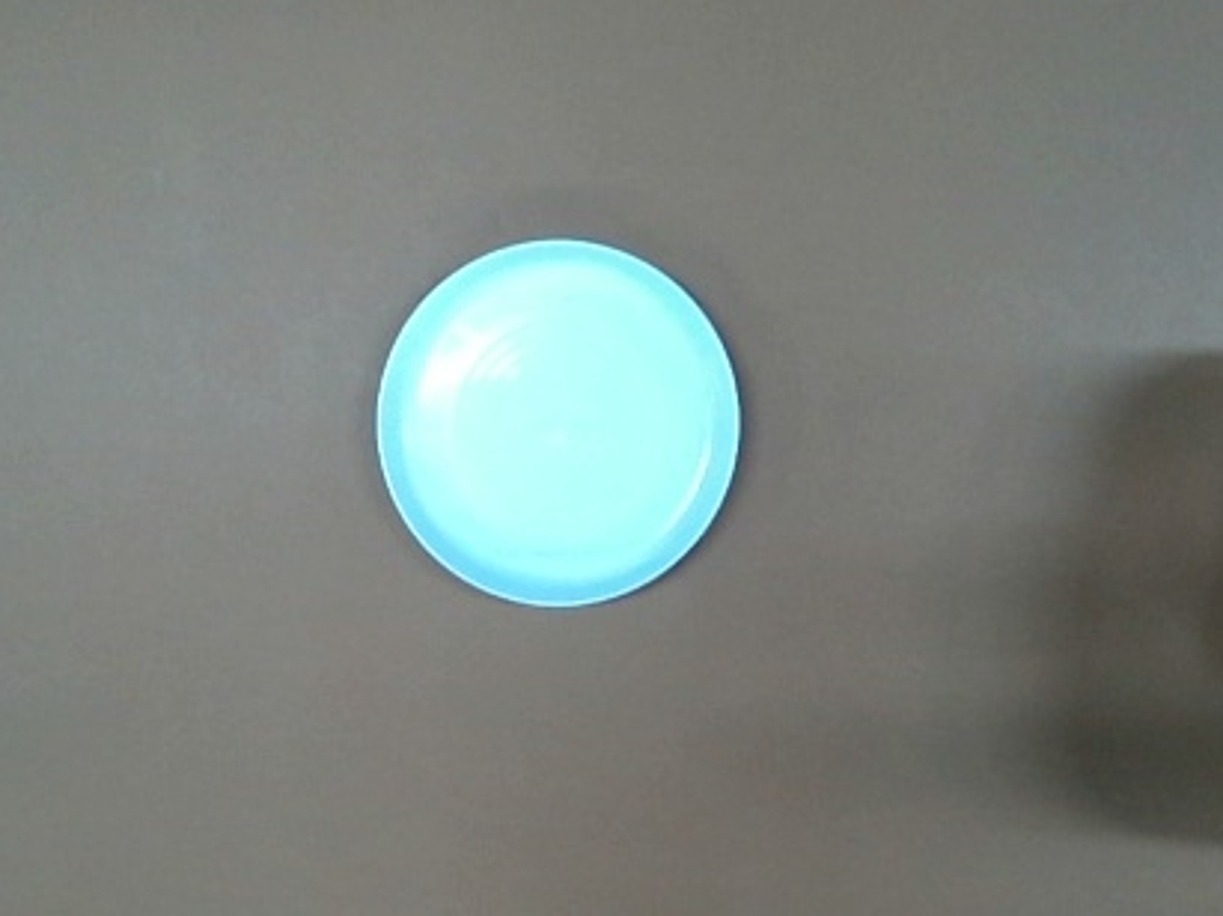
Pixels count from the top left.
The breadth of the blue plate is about 0.19m.
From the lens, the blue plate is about 0.60m away.
